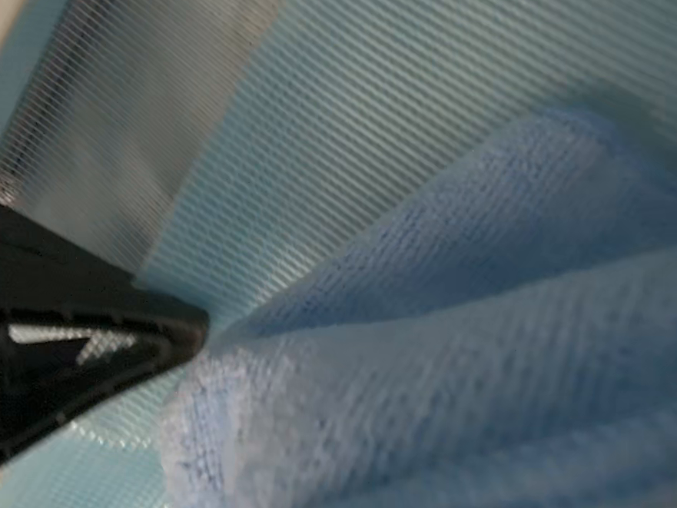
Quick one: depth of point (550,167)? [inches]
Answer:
Around 6.0 inches
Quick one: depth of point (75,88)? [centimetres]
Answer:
Around 18.8 centimetres
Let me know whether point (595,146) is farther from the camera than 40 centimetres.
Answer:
Nope
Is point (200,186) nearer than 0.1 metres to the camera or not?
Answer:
Nope
